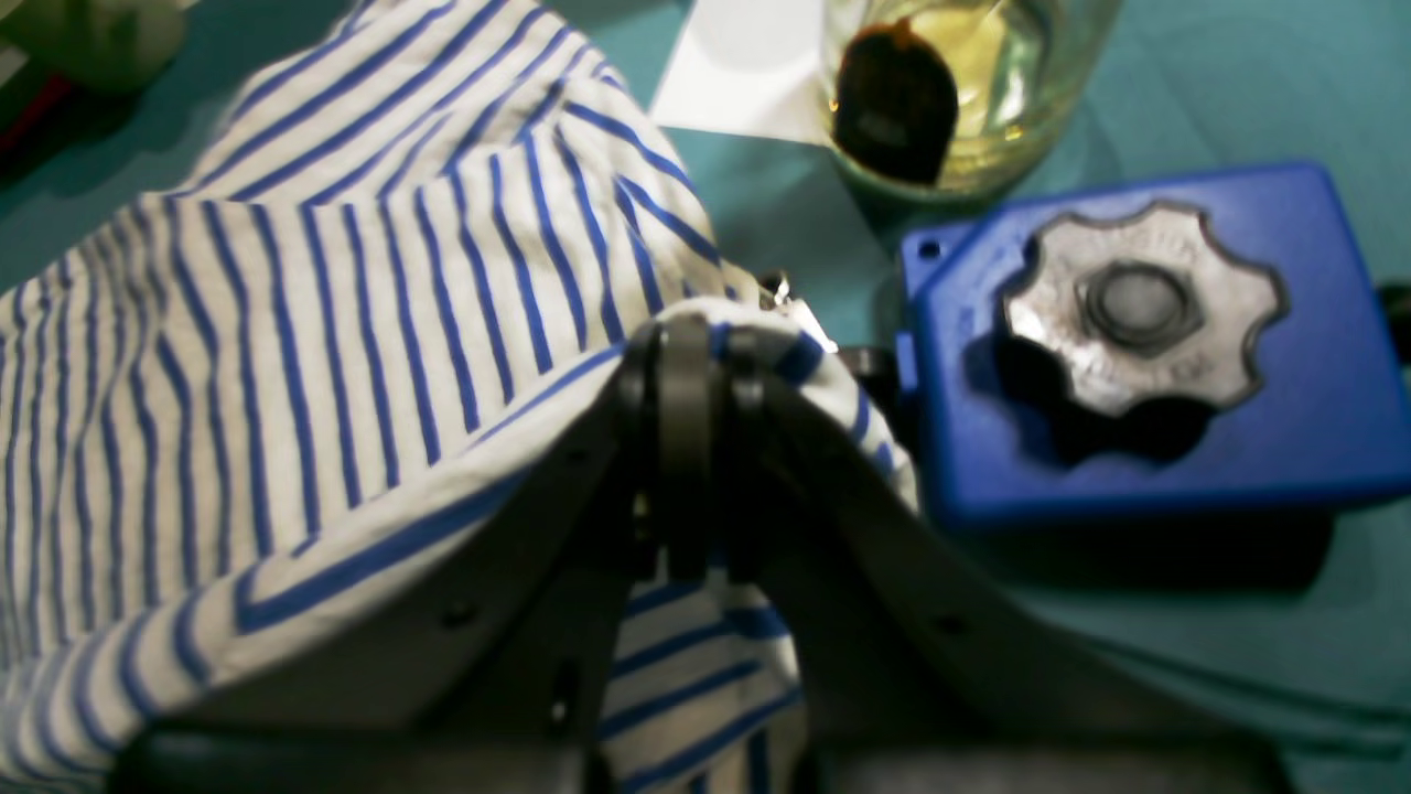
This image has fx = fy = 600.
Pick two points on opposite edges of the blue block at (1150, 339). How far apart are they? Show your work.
Actual span ≈ 9.7 cm
Edge pixels: (1135, 185), (1169, 515)
Span in the image = √((1169 − 1135)² + (515 − 185)²) = 332 px
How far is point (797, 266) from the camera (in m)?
0.234
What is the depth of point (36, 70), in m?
0.320
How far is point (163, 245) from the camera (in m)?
0.274
